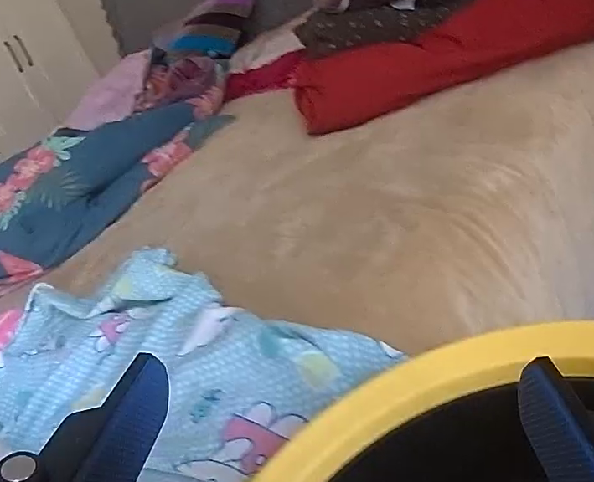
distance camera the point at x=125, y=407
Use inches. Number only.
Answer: 3.8
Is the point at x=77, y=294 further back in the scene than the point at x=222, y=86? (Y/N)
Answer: N
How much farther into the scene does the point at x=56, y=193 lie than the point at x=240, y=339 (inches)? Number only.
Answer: 24.0
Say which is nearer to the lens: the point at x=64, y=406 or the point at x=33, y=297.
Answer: point at x=64, y=406
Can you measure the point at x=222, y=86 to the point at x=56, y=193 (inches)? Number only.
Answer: 24.2
